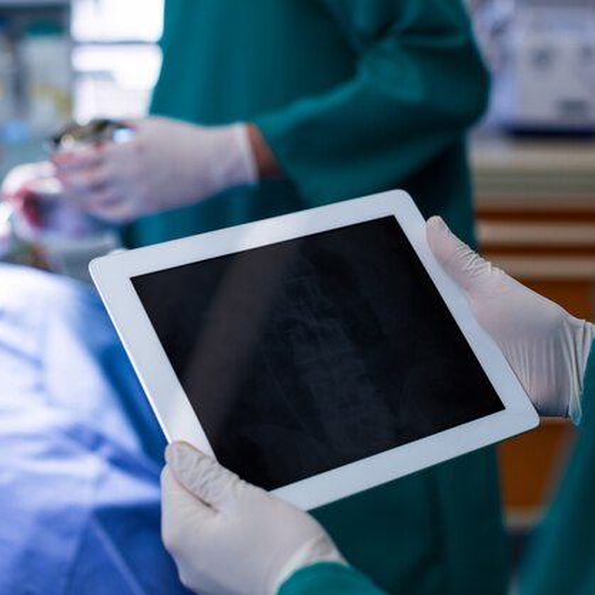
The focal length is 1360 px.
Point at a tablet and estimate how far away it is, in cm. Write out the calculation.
Location: (313, 350)
Edge pixels: (103, 298), (531, 405)
Size in pixels = √((531 − 103)² + (405 − 298)²) = 441 px
Real size ≈ 30.5 cm
Distance from the camera = focal length × real size ÷ size in pixels = 1360 × 30.5 ÷ 441 = 94.1 cm
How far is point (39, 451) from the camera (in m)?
1.161
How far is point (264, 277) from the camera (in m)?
0.951
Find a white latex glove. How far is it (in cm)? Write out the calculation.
Location: (156, 169)
Edge pixels: (62, 184), (251, 151)
Size in pixels = √((251 − 62)² + (184 − 151)²) = 192 px
Real size ≈ 17.9 cm
Distance from the camera = focal length × real size ÷ size in pixels = 1360 × 17.9 ÷ 192 = 126.8 cm
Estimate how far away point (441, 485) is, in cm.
122.0
